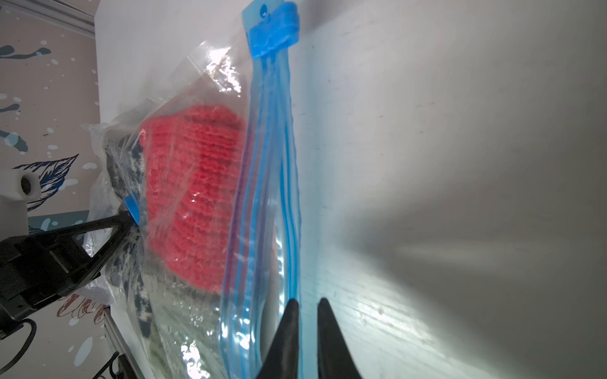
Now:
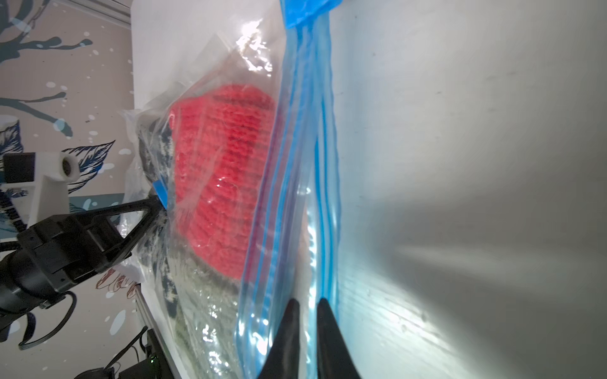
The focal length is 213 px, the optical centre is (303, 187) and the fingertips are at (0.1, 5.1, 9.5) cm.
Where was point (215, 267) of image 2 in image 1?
[189, 281]
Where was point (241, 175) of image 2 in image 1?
[213, 191]
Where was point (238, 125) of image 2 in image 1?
[209, 144]
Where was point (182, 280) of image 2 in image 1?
[159, 295]
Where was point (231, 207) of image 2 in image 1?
[204, 222]
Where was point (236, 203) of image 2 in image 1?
[209, 218]
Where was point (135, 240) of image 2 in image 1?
[104, 258]
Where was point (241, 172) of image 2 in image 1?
[213, 188]
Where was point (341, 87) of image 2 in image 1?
[303, 108]
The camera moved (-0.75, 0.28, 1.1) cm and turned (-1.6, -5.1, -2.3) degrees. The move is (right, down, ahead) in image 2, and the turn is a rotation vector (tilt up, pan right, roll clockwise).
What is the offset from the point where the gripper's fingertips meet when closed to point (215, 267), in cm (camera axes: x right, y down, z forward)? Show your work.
In image 1: (189, 281)
Lens distortion: small
Corrected for the turn = (189, 281) rotated by (1.6, 5.1, 2.3) degrees = (210, 266)
Parallax in x = 210 − 215 = -5 px, too small to triangulate
Depth by eye ≈ 14.9 cm
Right of the camera ≈ -6.2 cm
Down from the camera ≈ 5.2 cm
From the fingertips = (right, down, depth) − fingertips = (-6.2, 5.2, 14.9) − (0.1, 5.1, 9.5) = (-6.3, 0.1, 5.4) cm
Would the fingertips close on that exact spot? no
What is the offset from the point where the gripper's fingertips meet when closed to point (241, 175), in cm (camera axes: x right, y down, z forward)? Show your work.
In image 1: (213, 191)
Lens distortion: small
Corrected for the turn = (213, 191) rotated by (1.6, 5.1, 2.3) degrees = (235, 182)
Parallax in y = 182 − 175 = 7 px, too small to triangulate
Depth by eye ≈ 12.9 cm
Right of the camera = (x − centre x) × depth ÷ focal length = (241 − 303) × 12.9 ÷ 213 = -3.8 cm
Down from the camera = (y − centre y) × depth ÷ focal length = (175 − 187) × 12.9 ÷ 213 = -0.7 cm
From the fingertips = (right, down, depth) − fingertips = (-3.8, -0.7, 12.9) − (0.1, 5.1, 9.5) = (-3.9, -5.8, 3.4) cm
Would the fingertips close on that exact spot? no
